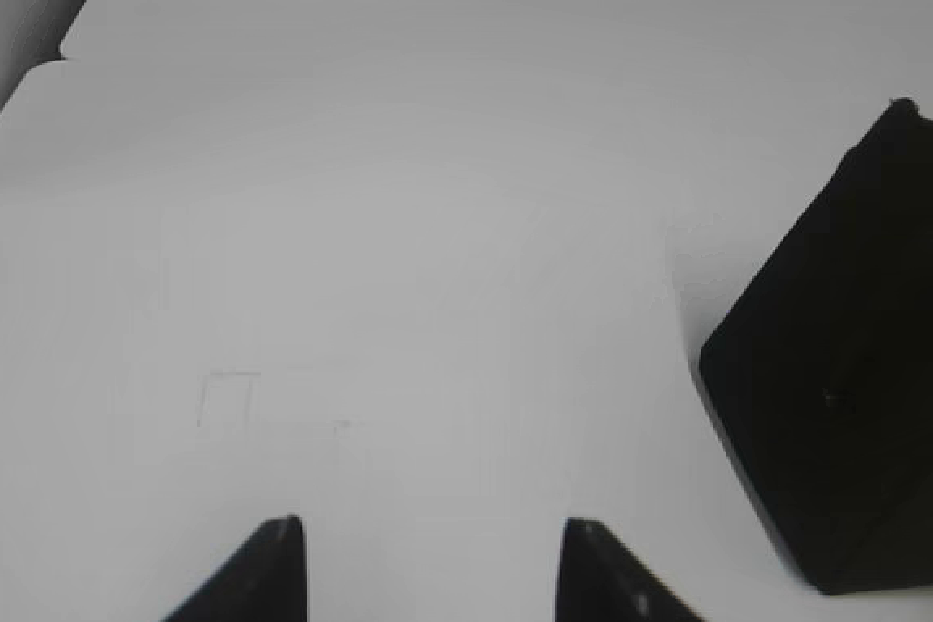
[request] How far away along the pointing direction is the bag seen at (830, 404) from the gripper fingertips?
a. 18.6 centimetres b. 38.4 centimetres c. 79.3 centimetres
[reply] a
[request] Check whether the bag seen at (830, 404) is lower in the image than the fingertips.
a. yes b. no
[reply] b
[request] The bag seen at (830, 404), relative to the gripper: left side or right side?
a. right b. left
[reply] a
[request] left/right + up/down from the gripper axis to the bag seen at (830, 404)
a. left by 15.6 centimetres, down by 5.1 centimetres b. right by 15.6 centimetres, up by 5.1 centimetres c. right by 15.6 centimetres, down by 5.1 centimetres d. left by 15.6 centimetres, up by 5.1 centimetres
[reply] c
